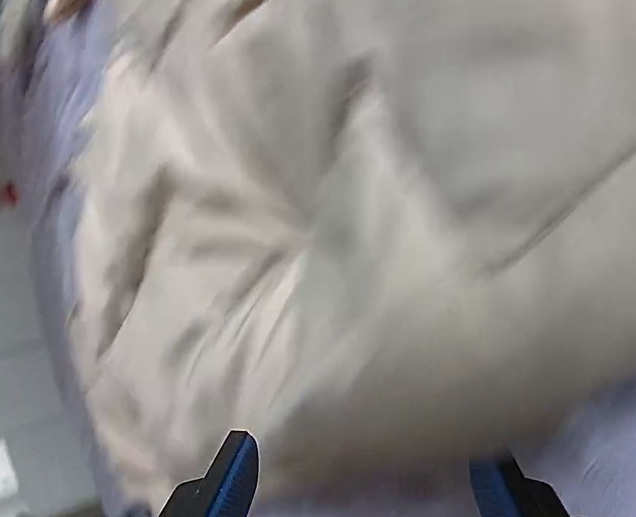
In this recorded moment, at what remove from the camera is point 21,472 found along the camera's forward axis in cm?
137.7

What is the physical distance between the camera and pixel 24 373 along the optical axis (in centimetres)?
161.4

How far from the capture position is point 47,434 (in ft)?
4.963

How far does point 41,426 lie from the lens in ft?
4.993

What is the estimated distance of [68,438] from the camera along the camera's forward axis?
1.543 metres

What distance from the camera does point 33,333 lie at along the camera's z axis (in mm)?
1741

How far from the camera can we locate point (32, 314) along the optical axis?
179.0 centimetres
